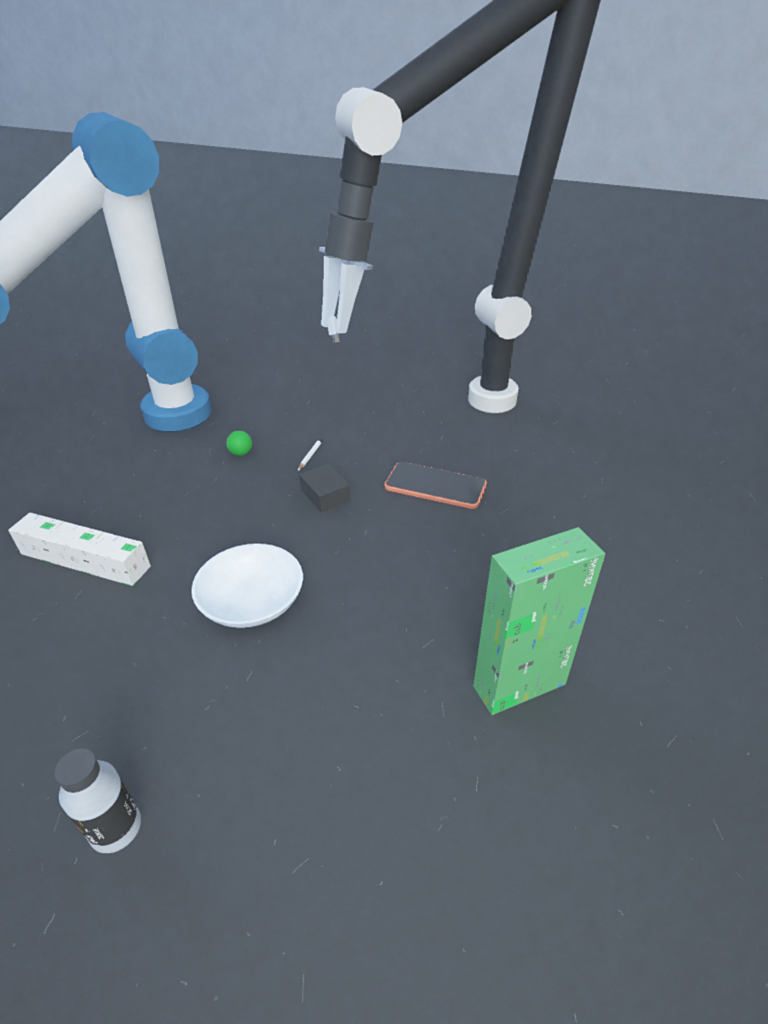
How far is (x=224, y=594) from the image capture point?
30.12 inches

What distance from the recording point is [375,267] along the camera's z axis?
5.544ft

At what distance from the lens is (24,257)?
2.835ft

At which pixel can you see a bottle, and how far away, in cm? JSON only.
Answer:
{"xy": [97, 801], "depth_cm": 49.3}

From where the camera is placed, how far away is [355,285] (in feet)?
2.92

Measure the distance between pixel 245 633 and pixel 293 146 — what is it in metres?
2.88

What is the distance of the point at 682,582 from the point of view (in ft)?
2.55

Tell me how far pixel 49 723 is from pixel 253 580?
0.27 m

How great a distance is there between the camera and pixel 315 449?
39.65 inches

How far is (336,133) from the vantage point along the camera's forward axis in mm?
2770

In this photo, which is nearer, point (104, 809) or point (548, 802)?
point (104, 809)

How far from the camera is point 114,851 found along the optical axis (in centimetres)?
53.9

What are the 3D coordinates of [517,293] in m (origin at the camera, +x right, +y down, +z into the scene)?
(0.212, -0.347, 0.978)

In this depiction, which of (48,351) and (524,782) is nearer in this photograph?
(524,782)

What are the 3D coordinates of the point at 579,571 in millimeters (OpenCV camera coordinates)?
(171, 52, 539)

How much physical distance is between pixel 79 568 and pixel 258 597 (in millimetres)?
246

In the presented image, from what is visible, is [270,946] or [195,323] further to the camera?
[195,323]

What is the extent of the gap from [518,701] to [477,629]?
0.10m

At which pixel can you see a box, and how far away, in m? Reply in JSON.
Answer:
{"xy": [81, 548], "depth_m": 0.773}
